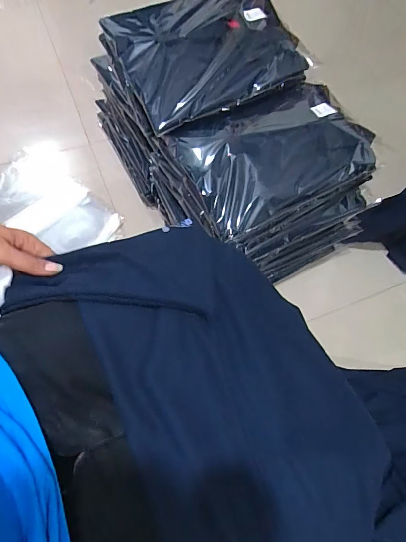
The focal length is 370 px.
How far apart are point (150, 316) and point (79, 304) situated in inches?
3.07

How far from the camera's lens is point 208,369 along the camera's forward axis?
38.7cm

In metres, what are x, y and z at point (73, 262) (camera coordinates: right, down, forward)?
(-0.164, -0.010, 0.471)

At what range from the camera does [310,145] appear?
2.053ft

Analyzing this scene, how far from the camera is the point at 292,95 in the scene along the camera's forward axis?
0.70 m

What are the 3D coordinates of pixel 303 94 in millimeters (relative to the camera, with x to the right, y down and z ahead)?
(189, -328, 700)

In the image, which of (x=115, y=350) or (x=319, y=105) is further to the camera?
(x=319, y=105)

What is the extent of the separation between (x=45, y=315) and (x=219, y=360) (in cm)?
19.5

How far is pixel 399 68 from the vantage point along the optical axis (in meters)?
1.14

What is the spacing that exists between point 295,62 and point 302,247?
1.125 feet

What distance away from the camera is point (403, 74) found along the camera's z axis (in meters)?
1.14

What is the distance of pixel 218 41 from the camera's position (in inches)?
26.50

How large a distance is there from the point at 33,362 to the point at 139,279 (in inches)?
5.46

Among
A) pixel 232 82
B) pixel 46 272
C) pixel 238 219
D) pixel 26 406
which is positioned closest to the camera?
pixel 26 406

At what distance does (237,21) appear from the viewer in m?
0.72

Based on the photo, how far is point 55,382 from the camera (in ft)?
1.23

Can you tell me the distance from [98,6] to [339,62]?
2.493 ft

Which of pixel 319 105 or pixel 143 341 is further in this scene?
pixel 319 105

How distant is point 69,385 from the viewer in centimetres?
37.5

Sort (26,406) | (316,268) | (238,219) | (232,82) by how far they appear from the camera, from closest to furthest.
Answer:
(26,406)
(238,219)
(232,82)
(316,268)

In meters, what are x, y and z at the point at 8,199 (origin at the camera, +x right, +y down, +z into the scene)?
(-0.448, -0.164, 0.871)

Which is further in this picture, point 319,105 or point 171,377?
point 319,105

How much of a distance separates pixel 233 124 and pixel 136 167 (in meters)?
0.26
